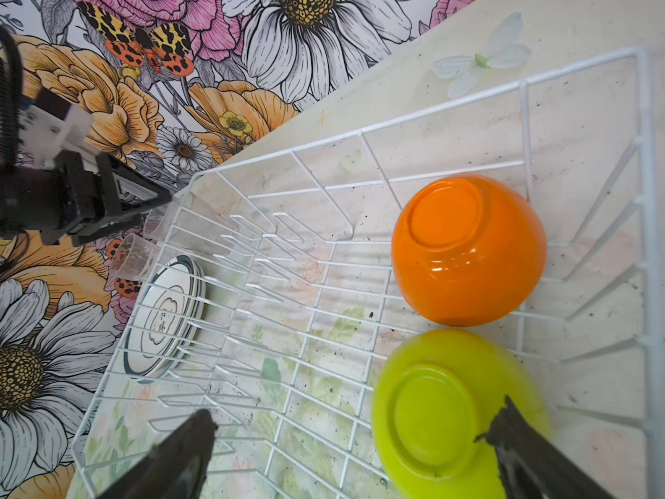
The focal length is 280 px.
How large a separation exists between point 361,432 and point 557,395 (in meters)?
0.157

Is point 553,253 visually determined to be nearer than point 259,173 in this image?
Yes

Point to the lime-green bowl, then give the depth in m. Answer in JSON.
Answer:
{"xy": [433, 416], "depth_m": 0.144}

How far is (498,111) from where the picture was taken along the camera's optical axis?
0.951 ft

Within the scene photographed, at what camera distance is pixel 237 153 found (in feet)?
2.159

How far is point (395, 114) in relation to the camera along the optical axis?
38.7 centimetres

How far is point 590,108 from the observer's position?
23.5cm

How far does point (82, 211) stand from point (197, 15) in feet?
1.118

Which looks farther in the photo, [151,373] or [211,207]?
[211,207]

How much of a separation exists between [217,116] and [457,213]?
57.8cm

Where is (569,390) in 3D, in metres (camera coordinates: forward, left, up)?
(0.172, -0.158, -0.087)

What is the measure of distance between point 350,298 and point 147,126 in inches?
24.22

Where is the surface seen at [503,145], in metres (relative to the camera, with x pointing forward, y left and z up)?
(0.271, -0.170, 0.095)

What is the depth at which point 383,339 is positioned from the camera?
26.8 centimetres

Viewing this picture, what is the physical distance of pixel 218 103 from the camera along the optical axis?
58.5 centimetres

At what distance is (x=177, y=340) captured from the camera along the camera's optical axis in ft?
1.405

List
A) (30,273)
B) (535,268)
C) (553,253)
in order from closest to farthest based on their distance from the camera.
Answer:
(535,268)
(553,253)
(30,273)

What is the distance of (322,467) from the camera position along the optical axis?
255 mm
